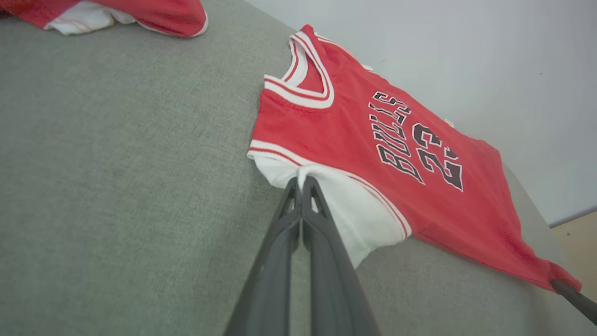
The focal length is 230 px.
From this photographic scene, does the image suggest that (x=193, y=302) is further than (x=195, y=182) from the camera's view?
No

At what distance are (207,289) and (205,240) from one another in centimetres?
2.9

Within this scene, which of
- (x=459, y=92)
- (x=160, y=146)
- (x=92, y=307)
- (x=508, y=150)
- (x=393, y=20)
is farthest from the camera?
(x=508, y=150)

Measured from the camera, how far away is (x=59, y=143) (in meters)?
0.130

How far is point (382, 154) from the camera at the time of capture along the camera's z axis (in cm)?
26.0

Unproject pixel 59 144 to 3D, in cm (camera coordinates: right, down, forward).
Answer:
(-14.6, -2.1, 12.9)

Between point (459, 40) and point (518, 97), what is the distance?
27.1cm

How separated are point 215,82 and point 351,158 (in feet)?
0.485

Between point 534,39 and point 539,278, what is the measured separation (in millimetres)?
590

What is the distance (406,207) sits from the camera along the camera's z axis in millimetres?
217

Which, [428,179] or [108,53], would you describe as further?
[428,179]

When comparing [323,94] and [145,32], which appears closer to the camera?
[145,32]

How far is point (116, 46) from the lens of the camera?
175 millimetres

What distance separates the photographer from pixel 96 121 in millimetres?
144

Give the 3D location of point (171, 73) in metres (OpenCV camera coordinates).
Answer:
(-0.108, -0.089, 0.186)

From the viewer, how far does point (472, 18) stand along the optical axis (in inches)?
19.53

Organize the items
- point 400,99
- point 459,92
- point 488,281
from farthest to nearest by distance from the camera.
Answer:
point 459,92 → point 400,99 → point 488,281

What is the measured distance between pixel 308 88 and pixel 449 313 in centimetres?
27.1

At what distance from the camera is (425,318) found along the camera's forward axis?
0.627ft

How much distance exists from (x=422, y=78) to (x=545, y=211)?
938 mm

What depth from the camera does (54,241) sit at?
112mm

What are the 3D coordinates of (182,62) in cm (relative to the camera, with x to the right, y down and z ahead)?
(-10.5, -10.5, 19.9)

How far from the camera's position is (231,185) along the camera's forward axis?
0.547ft
